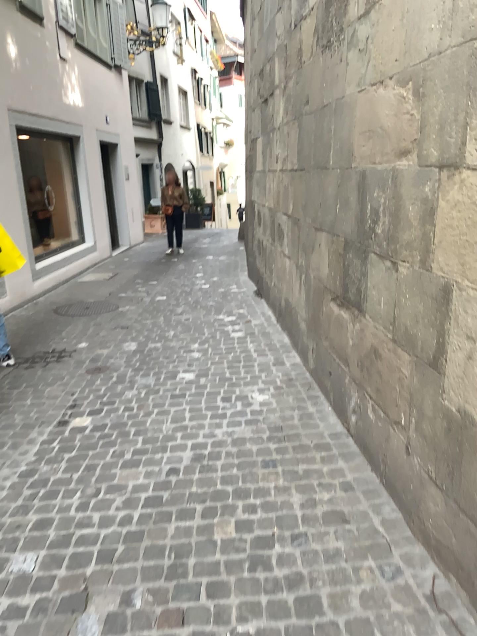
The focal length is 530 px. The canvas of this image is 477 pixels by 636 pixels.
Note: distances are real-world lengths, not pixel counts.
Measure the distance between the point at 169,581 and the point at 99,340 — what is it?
3161 millimetres

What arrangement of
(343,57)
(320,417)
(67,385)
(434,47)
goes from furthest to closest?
(67,385)
(320,417)
(343,57)
(434,47)

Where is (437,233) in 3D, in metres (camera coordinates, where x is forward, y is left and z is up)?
(1.78, -0.67, 0.26)

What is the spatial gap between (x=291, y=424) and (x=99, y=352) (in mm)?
2118

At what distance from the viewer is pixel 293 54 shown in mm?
3854

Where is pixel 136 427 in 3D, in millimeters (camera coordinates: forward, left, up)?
(3125, 593, -684)

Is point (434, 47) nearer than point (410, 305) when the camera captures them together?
Yes

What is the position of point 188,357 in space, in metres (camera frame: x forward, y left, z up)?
(4.24, 0.39, -0.37)

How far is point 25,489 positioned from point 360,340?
1.80 meters

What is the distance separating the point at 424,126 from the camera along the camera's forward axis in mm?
1819

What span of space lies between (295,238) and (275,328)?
1.11m

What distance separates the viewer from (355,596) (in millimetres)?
1783

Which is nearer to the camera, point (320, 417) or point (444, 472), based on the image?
point (444, 472)

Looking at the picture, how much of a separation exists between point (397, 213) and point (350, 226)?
609 mm

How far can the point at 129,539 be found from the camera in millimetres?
2170

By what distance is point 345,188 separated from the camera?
275cm

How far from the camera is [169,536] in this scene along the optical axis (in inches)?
85.1

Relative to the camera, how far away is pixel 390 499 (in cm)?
224

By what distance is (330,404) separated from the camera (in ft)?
10.4

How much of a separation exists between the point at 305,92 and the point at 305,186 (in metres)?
0.60

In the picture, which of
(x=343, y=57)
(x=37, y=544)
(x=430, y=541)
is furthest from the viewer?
(x=343, y=57)

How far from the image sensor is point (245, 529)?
216 centimetres

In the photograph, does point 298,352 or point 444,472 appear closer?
point 444,472
